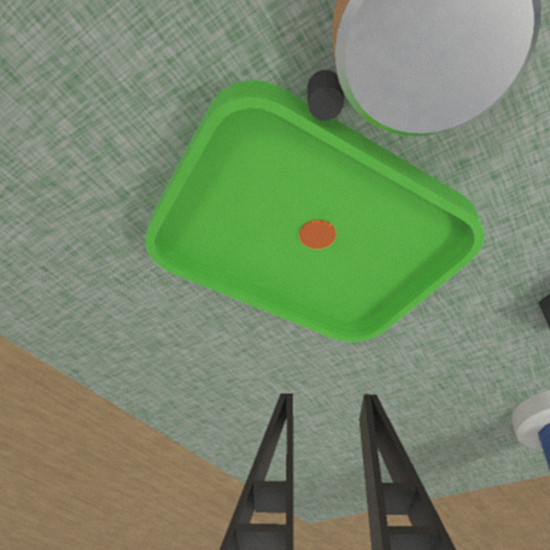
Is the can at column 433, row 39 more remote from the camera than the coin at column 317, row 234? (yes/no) No.
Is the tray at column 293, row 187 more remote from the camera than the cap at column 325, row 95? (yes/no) Yes.
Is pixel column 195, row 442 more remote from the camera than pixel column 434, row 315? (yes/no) Yes.
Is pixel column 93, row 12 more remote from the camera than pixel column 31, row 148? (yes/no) No.
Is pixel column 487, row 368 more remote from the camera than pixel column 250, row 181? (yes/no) Yes.
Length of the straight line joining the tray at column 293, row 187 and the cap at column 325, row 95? About 6.8 centimeters, straight-line.
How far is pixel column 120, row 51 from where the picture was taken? 26.5 centimeters, roughly.
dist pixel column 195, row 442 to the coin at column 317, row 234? I'd say 31.9 centimeters.
